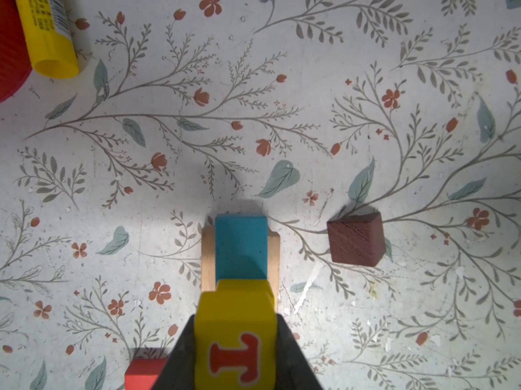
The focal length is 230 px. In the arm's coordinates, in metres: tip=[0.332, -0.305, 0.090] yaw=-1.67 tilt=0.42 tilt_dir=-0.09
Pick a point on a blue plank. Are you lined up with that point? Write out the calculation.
Blue plank: at (240, 245)
Spot straight below the gripper: (233, 329)
Offset right in the picture ≈ 0.004 m
Offset up in the picture ≈ 0.026 m
Picture right, in the arm's axes = (cos(yaw), sin(yaw)) = (cos(-1.67), sin(-1.67)) = (-0.099, -0.995)
Picture up, in the arm's axes = (-sin(yaw), cos(yaw)) = (0.995, -0.099)
Move = offset right × picture right + offset up × picture up = 0.004 × (-0.099, -0.995) + 0.026 × (0.995, -0.099) = (0.025, -0.007) m
Target = tip + move = (0.332, -0.305) + (0.025, -0.007) = (0.357, -0.312) m
Length of the move = √(0.025² + (-0.007)²) = 0.026 m
Lined up (within 0.02 m)? 0.026 ≥ 0.02, so no
